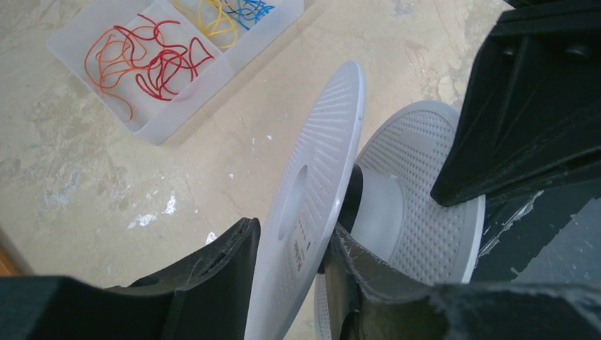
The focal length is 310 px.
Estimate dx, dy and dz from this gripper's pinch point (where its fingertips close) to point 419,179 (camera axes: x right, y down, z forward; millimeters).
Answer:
(73, -21, 24)

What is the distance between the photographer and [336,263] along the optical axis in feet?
0.299

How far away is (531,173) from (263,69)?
14.72 inches

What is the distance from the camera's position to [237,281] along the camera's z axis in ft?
0.333

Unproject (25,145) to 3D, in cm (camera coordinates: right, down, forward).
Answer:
(-37.7, -3.7, 40.6)

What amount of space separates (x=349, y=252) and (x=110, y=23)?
0.479 m

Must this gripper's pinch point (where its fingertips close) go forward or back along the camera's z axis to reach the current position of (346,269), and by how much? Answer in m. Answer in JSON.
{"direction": "back", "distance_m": 0.065}

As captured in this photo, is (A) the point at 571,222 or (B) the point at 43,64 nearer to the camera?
(A) the point at 571,222

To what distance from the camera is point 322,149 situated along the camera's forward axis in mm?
155

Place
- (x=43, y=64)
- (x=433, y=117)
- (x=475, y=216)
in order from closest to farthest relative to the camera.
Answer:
(x=475, y=216)
(x=433, y=117)
(x=43, y=64)

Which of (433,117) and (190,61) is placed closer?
(433,117)

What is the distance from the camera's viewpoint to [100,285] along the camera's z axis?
37.7cm

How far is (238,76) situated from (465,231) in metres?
0.371

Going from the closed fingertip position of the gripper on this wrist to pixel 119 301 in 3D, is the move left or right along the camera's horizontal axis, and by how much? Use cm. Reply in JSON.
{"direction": "left", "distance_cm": 1.8}

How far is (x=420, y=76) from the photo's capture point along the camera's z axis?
16.71 inches

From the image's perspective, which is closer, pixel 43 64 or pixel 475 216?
pixel 475 216

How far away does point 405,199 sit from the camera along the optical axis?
0.178m

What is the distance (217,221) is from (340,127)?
29.6cm

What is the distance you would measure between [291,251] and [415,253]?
0.211 feet

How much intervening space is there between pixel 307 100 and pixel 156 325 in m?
0.389

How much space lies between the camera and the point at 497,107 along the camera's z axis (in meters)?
0.129

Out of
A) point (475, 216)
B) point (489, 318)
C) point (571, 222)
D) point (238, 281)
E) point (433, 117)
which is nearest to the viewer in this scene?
point (489, 318)

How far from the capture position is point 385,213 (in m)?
0.177

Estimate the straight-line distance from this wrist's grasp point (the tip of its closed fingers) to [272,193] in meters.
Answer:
0.251

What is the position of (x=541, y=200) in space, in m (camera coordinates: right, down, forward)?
(0.305, 0.035, 0.388)

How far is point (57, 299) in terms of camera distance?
1.30 inches

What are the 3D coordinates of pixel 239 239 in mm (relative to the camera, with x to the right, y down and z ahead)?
(-24, 24, 110)
